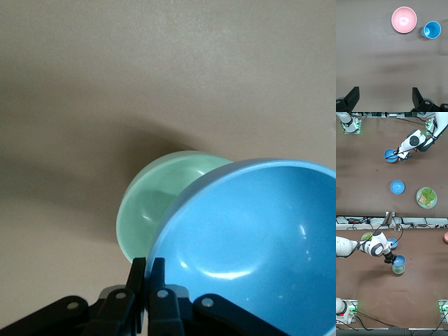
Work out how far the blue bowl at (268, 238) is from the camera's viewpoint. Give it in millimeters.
roughly 190mm
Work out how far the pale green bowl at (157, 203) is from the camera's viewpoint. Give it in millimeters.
roughly 266mm
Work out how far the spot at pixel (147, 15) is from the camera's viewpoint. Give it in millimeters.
roughly 221mm
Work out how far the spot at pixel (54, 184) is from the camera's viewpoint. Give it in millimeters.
roughly 261mm
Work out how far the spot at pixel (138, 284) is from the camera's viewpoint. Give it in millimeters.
roughly 130mm
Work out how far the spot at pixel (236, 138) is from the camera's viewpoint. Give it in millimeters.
roughly 281mm
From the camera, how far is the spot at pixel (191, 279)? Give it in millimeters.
roughly 185mm
